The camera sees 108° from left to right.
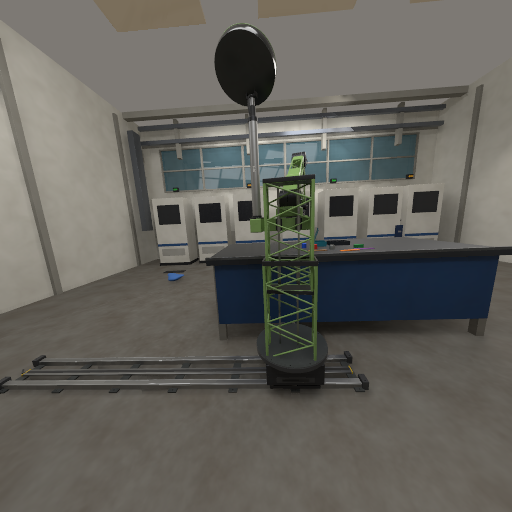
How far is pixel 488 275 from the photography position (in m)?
1.557

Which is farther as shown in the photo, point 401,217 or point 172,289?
point 401,217

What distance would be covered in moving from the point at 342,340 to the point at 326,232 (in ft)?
12.217

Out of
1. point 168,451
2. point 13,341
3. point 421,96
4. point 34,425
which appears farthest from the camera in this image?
point 421,96

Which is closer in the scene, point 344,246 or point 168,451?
point 168,451

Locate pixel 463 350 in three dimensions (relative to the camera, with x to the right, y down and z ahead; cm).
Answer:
(168.9, 76.9, 150.8)

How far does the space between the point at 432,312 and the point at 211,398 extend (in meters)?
1.943

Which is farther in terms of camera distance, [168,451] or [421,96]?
[421,96]

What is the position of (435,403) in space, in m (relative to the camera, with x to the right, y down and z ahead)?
(1.063, 0.874, 1.097)

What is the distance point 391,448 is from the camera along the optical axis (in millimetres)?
895

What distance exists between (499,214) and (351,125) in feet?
13.657

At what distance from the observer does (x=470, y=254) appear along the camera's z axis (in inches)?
59.15

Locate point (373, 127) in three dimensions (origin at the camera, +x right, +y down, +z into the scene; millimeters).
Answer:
(3272, -3579, 5158)

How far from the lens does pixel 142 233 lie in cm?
571.7

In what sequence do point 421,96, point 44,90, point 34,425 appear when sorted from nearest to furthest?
point 34,425
point 44,90
point 421,96

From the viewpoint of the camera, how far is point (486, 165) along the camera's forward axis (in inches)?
169.34

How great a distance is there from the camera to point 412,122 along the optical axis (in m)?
5.448

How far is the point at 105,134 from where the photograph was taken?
14.729 ft

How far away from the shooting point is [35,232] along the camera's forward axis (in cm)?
303.9

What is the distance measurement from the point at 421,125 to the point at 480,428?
6.990 meters

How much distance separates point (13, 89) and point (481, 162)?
9.203m

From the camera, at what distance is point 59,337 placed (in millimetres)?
1963

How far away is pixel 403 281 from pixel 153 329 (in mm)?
2503
